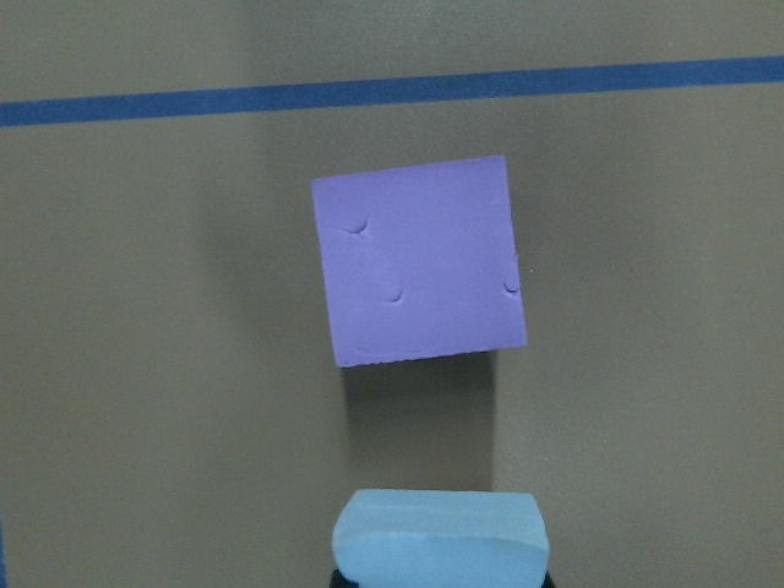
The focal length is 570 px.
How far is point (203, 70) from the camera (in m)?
0.232
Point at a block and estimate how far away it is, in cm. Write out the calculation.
Pixel: (418, 239)
Edges: (323, 274), (514, 250)
Size in the image = sqrt((514 - 323)^2 + (274 - 250)^2) = 193 px
Real size ≈ 6.0 cm
Depth = focal length * real size / size in the image = 570 * 6.0 / 193 = 17.7 cm
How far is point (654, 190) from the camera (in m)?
0.231
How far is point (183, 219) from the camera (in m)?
0.238
